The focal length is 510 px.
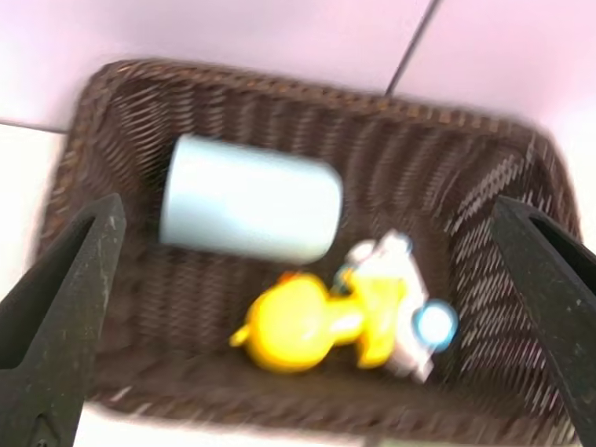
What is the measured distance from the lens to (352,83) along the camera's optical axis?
32.3cm

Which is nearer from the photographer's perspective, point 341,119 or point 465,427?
point 465,427

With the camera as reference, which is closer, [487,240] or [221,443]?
[221,443]

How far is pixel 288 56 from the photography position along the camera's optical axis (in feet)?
1.004

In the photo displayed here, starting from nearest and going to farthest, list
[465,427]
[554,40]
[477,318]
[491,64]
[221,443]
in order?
1. [465,427]
2. [554,40]
3. [491,64]
4. [221,443]
5. [477,318]

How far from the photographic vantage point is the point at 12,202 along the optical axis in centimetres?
36.6

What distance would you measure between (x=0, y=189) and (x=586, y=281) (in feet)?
1.279

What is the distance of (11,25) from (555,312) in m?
0.330

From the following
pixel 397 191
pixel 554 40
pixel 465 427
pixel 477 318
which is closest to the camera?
pixel 465 427

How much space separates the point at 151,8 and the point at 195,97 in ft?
0.195

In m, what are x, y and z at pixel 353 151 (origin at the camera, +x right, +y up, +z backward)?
(0.038, 0.050, -0.355)

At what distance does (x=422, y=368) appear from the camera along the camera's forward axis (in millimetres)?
297

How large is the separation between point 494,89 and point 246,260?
0.196m

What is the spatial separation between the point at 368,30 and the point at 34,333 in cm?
25.0

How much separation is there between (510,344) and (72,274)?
296mm

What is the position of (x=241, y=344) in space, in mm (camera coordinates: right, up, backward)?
(-38, -80, -333)

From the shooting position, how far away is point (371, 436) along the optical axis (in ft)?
0.808

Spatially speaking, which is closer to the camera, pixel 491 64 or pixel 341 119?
pixel 491 64

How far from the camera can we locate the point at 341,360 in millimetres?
334

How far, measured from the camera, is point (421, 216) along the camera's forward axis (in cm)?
40.8

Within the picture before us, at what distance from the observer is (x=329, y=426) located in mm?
242

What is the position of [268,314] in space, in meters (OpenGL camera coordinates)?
(-0.017, -0.053, -0.296)

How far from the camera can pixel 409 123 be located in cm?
32.7
